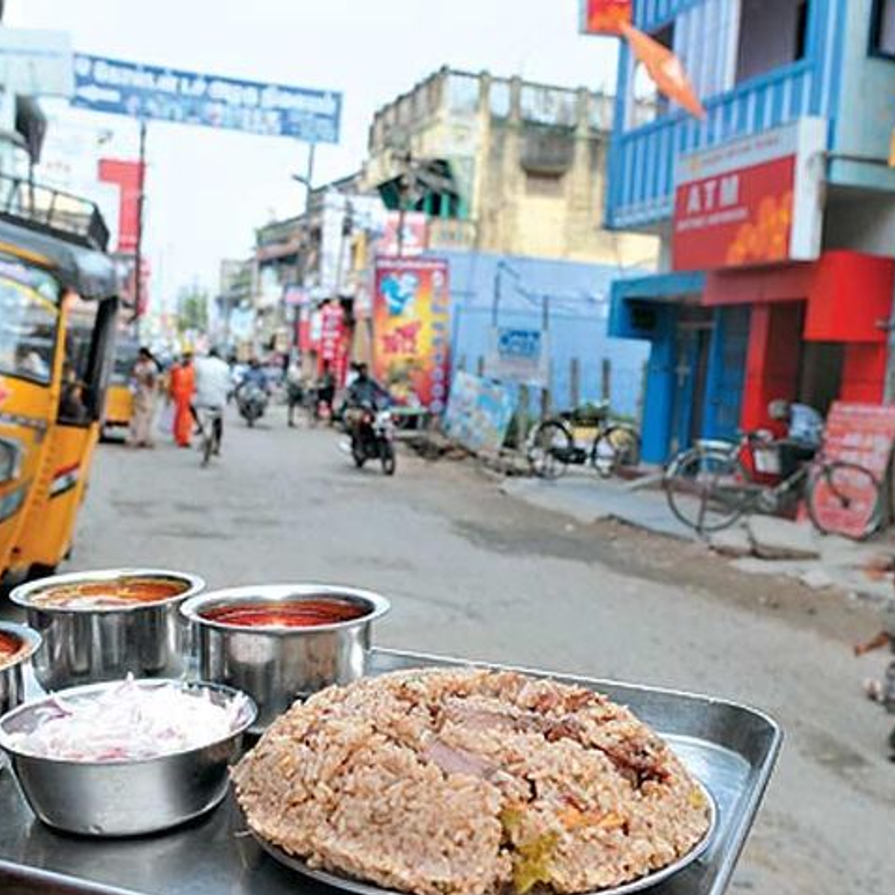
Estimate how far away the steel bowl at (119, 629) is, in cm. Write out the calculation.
Endpoints: (17, 607), (205, 584)
Real size ≈ 30.5 cm
Apparent size = sqrt((205 - 17)^2 + (607 - 584)^2) = 189 px
Focal length ≈ 1080 px
Depth = focal length * real size / apparent size = 1080 * 30.5 / 189 = 174.3 cm
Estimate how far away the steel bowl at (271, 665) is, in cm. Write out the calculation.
Endpoints: (180, 608), (389, 608)
Real size ≈ 31.9 cm
Apparent size = 389 - 180 = 209 px
Depth = focal length * real size / apparent size = 1080 * 31.9 / 209 = 164.8 cm
